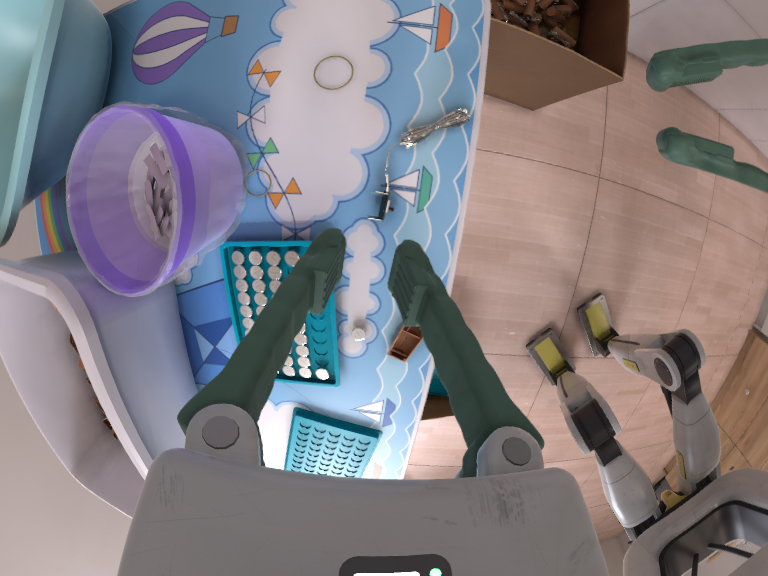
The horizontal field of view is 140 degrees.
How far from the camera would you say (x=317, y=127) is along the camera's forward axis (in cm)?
20.1

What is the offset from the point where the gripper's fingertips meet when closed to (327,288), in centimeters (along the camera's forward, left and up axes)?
(-3.1, 1.7, -1.5)

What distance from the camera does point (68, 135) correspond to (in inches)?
6.00

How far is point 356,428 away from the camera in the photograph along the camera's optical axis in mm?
300

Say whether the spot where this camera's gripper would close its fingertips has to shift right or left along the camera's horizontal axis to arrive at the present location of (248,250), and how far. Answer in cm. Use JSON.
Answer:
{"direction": "left", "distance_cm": 9.9}

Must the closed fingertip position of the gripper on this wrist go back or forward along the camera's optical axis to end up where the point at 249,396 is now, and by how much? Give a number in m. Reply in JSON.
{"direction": "back", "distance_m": 0.097}

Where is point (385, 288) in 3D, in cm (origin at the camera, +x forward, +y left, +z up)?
(24.4, -0.1, 0.0)

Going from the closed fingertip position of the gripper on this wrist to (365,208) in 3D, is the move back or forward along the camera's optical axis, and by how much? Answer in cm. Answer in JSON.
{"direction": "forward", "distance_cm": 4.6}

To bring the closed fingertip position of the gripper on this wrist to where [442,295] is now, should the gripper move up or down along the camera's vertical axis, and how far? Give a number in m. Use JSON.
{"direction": "down", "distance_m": 0.019}

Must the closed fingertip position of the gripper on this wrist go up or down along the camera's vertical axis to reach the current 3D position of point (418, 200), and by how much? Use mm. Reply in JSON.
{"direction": "up", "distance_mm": 47}

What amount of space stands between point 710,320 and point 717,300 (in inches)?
3.83

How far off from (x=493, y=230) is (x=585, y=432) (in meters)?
0.557

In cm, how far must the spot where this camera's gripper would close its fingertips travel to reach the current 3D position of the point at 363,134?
9.6

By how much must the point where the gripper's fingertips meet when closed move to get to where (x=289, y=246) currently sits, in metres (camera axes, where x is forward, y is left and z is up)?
(0.056, 0.063, 0.016)

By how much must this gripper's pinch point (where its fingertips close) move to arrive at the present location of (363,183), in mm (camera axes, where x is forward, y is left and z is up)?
(39, 5, 59)

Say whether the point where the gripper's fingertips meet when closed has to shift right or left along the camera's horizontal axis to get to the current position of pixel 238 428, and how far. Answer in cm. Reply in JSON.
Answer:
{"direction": "left", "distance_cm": 2.5}

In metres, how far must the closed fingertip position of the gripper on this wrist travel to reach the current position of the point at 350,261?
0.064

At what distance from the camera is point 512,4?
0.385m

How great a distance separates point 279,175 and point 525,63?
1.598 ft

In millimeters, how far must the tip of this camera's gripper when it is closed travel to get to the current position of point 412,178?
77
